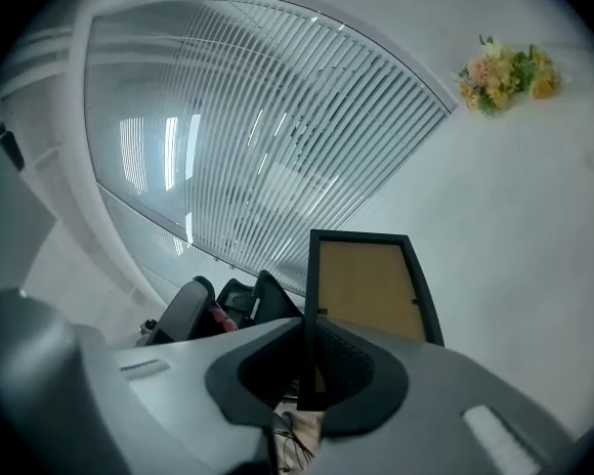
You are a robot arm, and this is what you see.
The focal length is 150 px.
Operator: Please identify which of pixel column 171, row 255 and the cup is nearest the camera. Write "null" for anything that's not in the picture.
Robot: null
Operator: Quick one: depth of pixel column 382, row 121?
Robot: 314 millimetres
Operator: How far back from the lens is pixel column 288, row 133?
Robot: 415 millimetres
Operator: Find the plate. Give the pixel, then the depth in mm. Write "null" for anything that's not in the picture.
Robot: null
